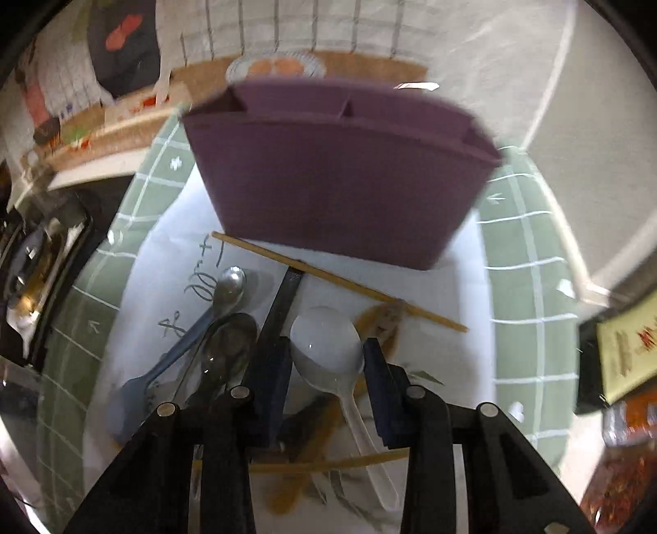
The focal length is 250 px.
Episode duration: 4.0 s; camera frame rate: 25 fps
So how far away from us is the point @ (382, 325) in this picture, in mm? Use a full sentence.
The point @ (382, 325) lies at roughly 152 mm from the camera.
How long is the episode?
4.0 s
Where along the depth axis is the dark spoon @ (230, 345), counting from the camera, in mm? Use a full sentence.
In this image, the depth of the dark spoon @ (230, 345) is roughly 151 mm.
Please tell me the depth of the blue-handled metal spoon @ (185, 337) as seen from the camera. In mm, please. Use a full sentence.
Relative to the camera, the blue-handled metal spoon @ (185, 337) sits at a depth of 152 mm.
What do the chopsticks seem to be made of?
They seem to be made of wood or bamboo.
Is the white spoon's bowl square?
No, the white spoon's bowl is rounded.
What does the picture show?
A robot gripper reaches over spoons and chopsticks lying on a cloth-covered surface, with a purple divided container behind them.
